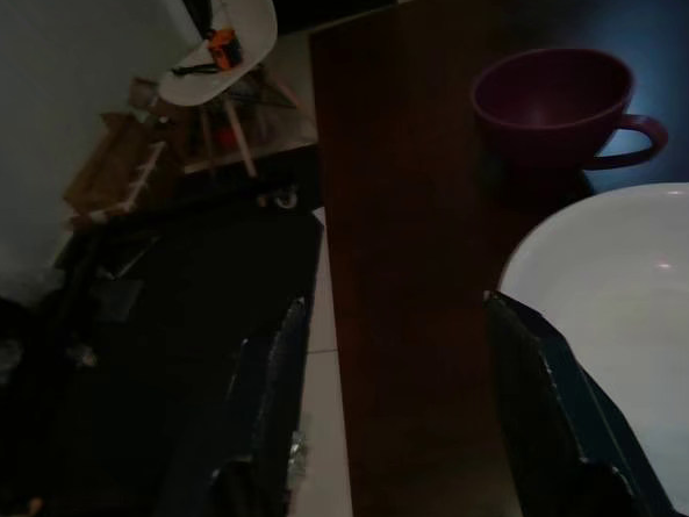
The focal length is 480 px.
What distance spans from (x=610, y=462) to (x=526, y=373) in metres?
0.022

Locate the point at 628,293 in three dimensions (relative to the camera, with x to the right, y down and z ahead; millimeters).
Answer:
(142, 17, 231)

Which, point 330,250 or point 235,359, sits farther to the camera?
point 330,250

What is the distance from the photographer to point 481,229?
0.302 meters

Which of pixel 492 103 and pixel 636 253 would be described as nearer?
pixel 636 253

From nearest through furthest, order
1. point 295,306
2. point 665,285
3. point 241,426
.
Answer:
point 241,426
point 295,306
point 665,285

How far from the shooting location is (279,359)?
8.4 cm

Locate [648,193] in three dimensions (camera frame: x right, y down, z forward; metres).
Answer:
(0.149, -0.032, 0.224)

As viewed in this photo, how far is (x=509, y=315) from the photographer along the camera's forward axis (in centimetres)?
9.3

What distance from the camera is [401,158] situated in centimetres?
37.5

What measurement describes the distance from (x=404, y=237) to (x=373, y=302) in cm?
5.5

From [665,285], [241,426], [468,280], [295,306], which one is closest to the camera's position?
[241,426]

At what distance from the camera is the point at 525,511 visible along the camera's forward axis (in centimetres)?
8.2

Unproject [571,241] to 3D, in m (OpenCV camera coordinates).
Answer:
(0.115, -0.009, 0.234)

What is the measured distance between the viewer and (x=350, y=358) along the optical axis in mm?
268

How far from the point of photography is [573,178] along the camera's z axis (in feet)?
0.971

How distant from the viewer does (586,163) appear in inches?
10.95

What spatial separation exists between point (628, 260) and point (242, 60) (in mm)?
1212

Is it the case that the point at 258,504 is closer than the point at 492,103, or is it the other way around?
the point at 258,504

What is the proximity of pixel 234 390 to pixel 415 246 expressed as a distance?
0.802 feet

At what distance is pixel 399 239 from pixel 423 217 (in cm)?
2.5

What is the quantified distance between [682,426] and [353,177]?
0.266 meters

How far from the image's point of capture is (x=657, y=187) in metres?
0.224
